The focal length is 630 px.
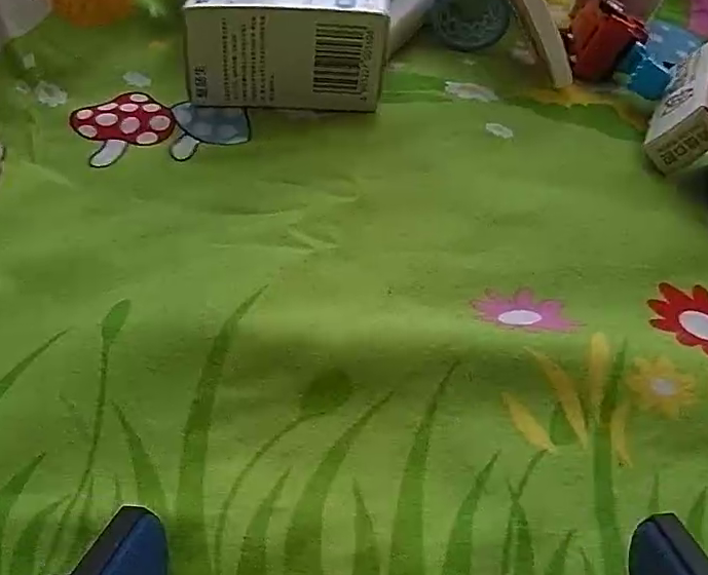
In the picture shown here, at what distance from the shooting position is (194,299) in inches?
6.02

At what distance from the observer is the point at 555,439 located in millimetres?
135

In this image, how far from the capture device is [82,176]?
0.19m

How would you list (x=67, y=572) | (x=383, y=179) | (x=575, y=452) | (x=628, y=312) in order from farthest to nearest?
(x=383, y=179), (x=628, y=312), (x=575, y=452), (x=67, y=572)

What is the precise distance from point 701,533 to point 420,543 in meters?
0.07

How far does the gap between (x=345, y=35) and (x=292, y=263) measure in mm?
85

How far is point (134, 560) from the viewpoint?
0.321ft

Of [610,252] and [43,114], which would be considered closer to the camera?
[610,252]

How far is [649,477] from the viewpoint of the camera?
13.0 cm

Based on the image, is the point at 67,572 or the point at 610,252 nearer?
the point at 67,572

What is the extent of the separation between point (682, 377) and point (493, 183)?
85mm

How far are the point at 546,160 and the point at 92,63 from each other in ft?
0.56

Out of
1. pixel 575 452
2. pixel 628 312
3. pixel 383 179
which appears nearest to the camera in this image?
pixel 575 452

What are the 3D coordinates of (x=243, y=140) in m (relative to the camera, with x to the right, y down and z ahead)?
(-0.037, -0.049, 0.205)

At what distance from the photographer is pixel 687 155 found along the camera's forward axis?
0.675 ft

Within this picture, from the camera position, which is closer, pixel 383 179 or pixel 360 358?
pixel 360 358

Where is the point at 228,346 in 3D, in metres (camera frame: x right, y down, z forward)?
(-0.029, 0.013, 0.144)

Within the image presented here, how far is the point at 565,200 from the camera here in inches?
7.62

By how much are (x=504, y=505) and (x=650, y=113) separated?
0.20 metres

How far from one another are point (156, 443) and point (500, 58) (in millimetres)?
215

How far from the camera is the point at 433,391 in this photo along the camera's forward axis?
141mm

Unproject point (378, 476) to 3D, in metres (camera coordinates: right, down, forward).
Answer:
(0.005, 0.039, 0.127)

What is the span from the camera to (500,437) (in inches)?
5.30
